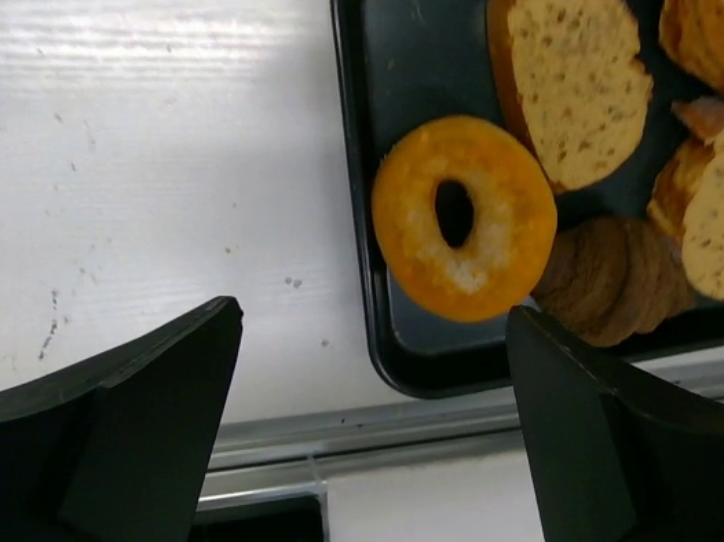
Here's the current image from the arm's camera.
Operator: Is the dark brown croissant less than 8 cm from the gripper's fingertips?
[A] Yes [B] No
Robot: [B] No
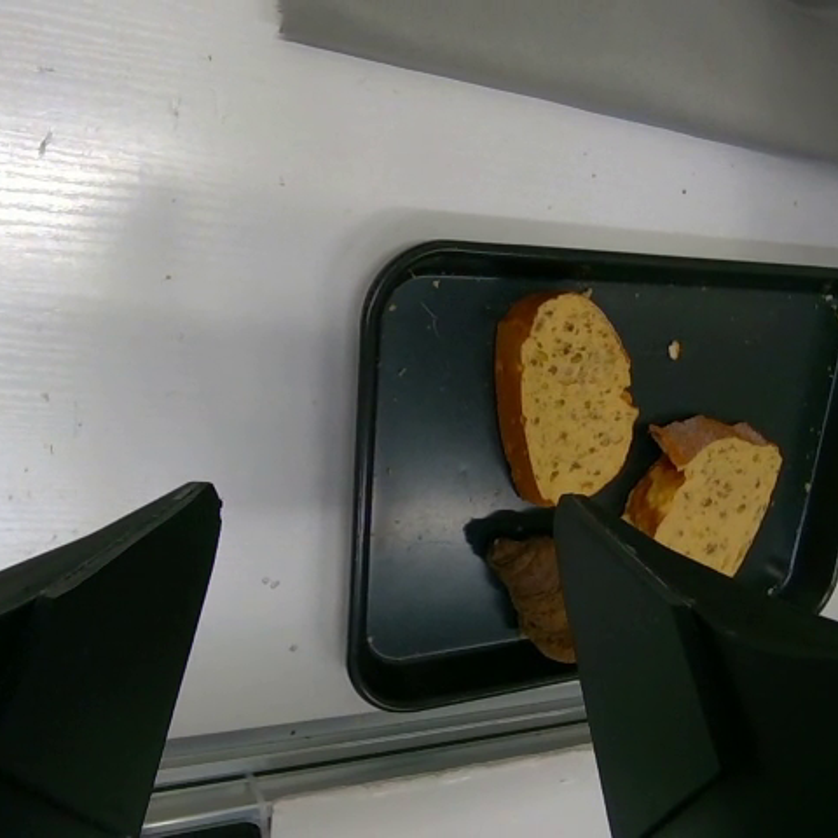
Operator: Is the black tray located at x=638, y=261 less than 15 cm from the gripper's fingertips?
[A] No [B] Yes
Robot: [A] No
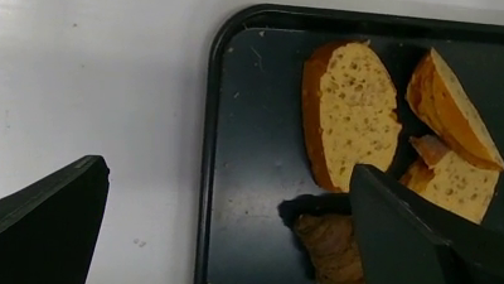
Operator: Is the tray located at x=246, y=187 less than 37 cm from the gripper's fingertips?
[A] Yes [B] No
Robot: [A] Yes
